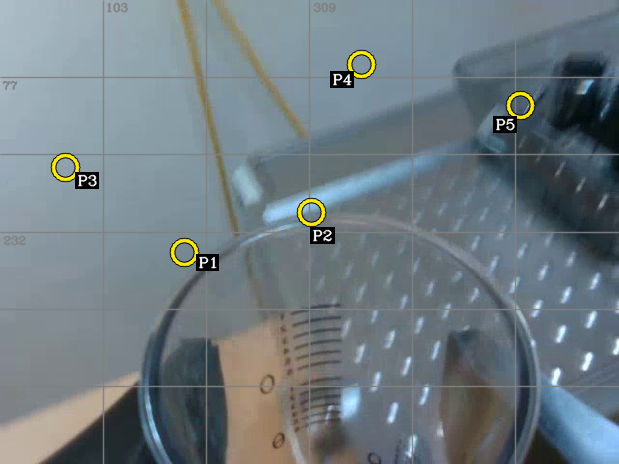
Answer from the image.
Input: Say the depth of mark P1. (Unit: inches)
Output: 45
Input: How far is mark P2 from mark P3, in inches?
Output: 29
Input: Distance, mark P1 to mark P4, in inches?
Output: 19
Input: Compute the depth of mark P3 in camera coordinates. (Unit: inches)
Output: 38
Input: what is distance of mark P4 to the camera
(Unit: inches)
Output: 44
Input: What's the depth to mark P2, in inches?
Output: 15
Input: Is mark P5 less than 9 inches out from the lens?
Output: nope
